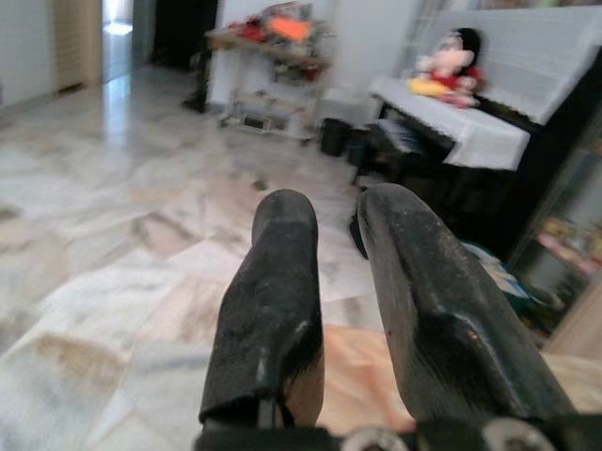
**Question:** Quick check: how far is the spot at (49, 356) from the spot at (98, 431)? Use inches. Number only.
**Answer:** 10.8

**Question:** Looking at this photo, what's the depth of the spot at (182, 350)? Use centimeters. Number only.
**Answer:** 115.5

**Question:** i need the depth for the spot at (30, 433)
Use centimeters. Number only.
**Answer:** 86.8

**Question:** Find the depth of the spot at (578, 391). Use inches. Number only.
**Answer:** 13.6

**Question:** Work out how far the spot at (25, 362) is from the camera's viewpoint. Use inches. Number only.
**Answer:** 39.5

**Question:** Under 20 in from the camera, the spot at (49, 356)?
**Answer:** no

